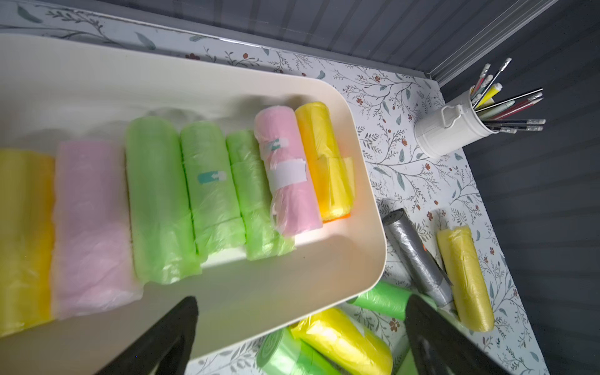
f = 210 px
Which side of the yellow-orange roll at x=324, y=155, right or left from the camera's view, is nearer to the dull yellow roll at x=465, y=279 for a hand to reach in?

right

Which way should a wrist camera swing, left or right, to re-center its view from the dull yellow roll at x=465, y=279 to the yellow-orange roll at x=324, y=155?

left

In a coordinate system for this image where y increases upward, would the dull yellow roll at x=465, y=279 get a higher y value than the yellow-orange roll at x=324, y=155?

no

